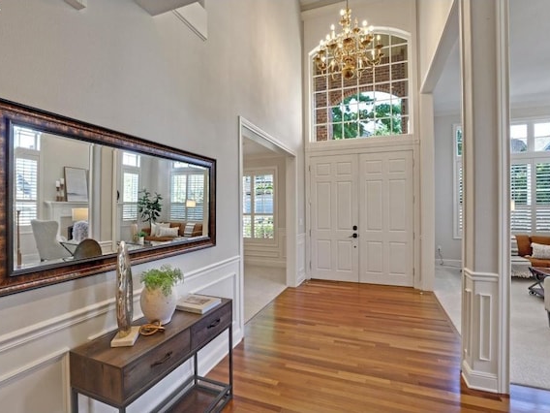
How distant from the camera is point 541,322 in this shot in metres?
3.68

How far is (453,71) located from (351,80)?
1728 mm

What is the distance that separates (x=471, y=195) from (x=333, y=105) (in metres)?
4.00

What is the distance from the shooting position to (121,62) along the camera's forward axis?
1791 mm

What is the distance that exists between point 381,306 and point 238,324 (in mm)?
2260

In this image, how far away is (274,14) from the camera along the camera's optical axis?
441 cm

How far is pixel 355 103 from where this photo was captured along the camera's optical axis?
575 centimetres

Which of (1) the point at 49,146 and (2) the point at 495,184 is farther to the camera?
(2) the point at 495,184

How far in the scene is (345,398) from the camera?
7.35 ft

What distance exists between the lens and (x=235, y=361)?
2764 millimetres

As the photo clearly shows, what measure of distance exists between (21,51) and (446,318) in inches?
187

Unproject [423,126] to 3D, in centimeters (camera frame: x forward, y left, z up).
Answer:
(505, -254, 137)

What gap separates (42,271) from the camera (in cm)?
133

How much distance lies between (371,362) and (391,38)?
18.1 feet

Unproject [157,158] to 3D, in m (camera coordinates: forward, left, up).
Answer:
(2.08, 0.86, 0.35)

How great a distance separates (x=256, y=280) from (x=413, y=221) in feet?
10.4

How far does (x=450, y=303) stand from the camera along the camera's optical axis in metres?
4.39

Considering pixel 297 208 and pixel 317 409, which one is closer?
pixel 317 409

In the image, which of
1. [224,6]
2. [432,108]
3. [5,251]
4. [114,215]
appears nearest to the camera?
[5,251]

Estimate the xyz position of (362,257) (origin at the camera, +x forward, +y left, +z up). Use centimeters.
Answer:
(555, -166, -97)

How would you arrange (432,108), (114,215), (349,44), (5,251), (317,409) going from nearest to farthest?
(5,251) → (114,215) → (317,409) → (349,44) → (432,108)

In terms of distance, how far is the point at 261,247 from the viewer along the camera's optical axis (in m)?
7.30
